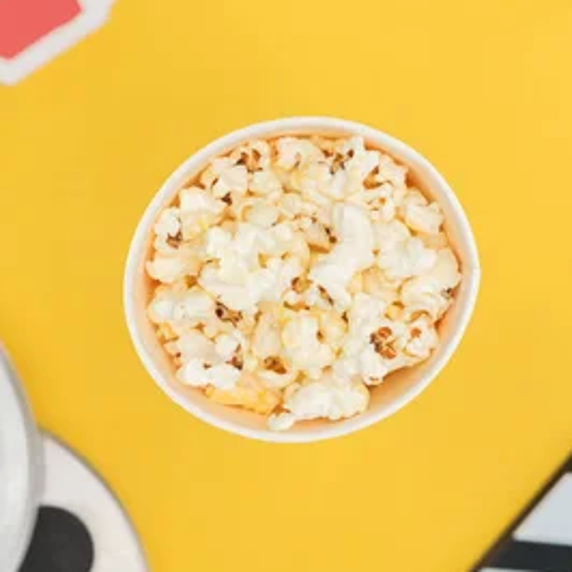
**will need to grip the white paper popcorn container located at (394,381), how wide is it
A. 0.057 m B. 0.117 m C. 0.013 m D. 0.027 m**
B

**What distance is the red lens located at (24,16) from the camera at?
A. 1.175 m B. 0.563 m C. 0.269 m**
B

